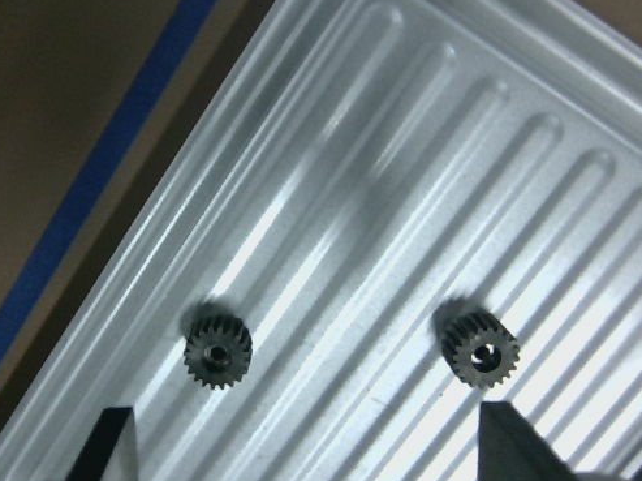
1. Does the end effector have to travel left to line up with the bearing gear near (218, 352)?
Yes
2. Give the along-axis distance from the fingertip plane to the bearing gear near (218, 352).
Still 3.7 centimetres.
